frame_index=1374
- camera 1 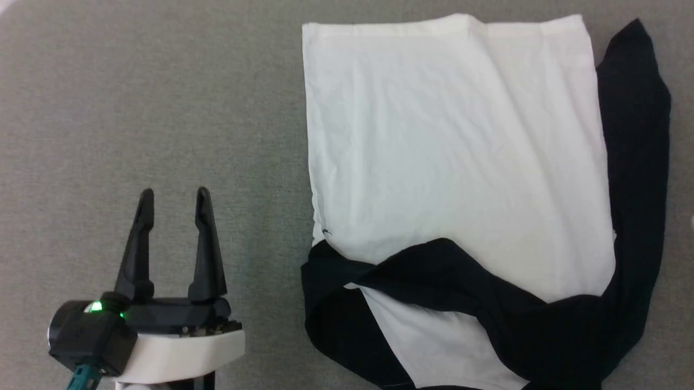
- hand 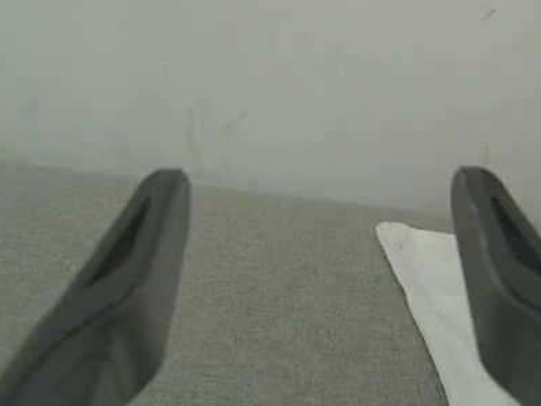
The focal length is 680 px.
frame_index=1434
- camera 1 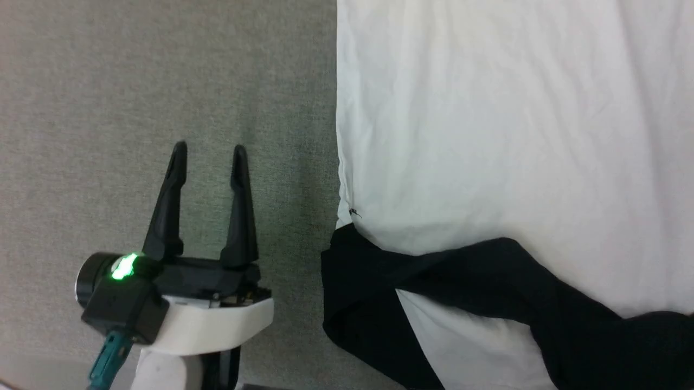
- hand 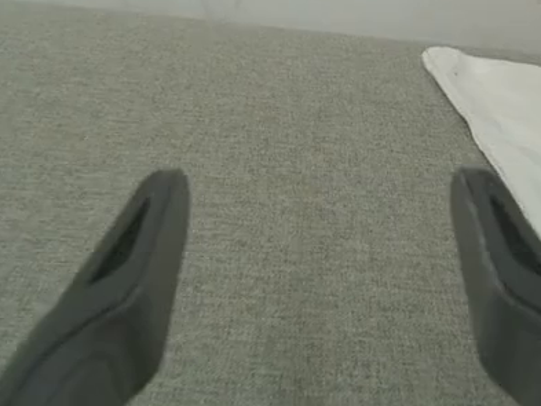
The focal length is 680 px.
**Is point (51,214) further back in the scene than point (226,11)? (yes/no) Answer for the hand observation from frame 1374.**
No.

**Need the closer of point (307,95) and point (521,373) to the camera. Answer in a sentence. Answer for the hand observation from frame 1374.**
Comparing point (307,95) with point (521,373), the nearer to the camera is point (521,373).

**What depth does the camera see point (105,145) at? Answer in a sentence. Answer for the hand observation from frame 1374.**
The distance from the camera to point (105,145) is 61.3 cm.

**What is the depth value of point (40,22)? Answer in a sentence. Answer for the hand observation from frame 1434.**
The camera sees point (40,22) at a depth of 36.5 cm.

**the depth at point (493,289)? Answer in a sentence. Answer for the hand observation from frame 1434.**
Along the camera's viewing axis, point (493,289) is 8.2 cm out.

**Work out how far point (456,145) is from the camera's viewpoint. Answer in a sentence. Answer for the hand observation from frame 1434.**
Measured from the camera, point (456,145) is 27.5 cm away.

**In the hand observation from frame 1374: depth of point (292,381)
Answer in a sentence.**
Measured from the camera, point (292,381) is 31.8 cm away.

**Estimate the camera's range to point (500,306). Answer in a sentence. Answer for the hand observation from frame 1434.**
The image puts point (500,306) at a depth of 8.1 cm.

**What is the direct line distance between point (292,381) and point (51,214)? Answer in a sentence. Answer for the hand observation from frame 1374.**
From point (292,381) to point (51,214) it is 20.0 cm.

